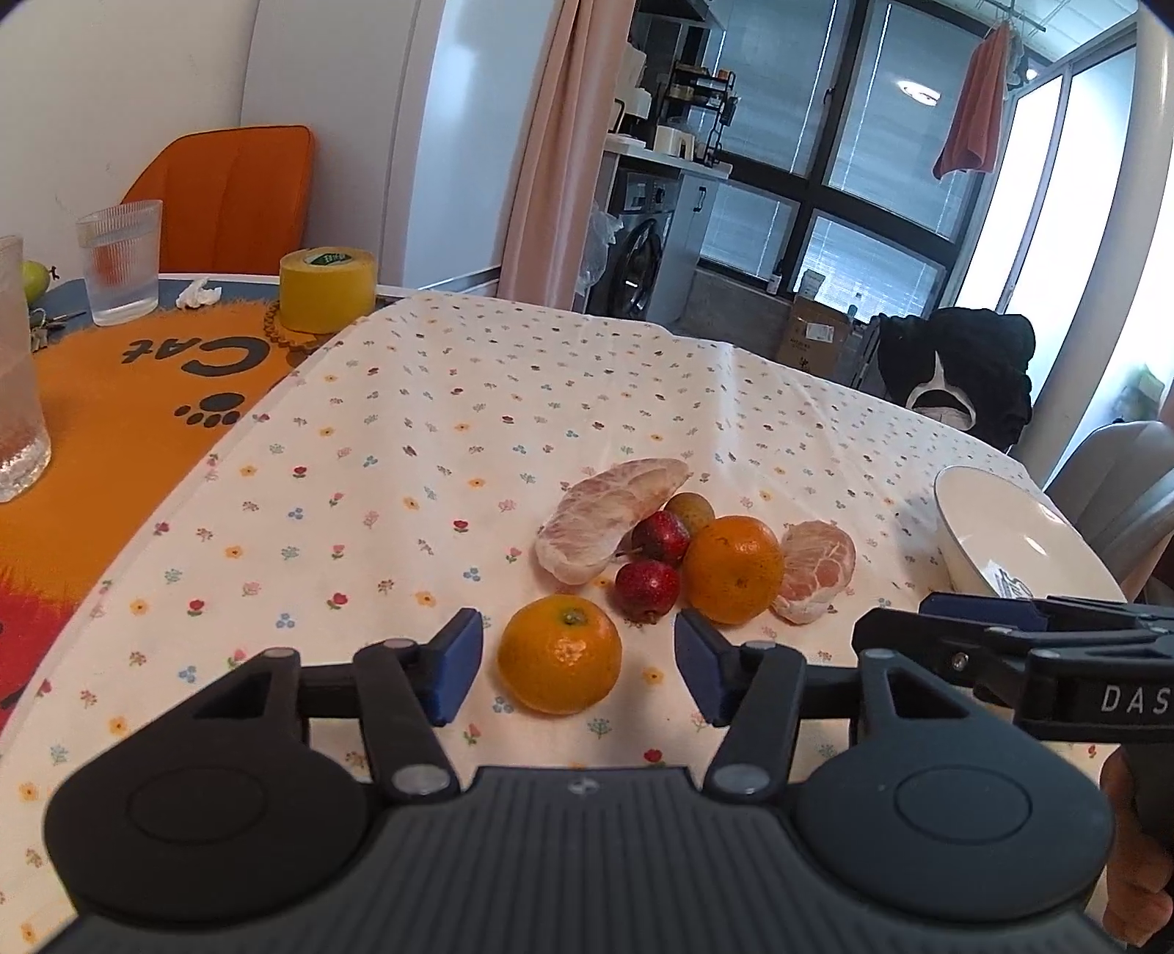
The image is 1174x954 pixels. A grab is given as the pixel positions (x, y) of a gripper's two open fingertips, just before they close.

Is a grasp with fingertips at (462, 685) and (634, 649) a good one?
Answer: Yes

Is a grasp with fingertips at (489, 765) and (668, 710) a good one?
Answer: No

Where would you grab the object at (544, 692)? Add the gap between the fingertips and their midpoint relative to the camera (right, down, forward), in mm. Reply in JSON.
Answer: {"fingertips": [[469, 643], [641, 696]], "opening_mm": 60, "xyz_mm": [-9, 59, 173]}

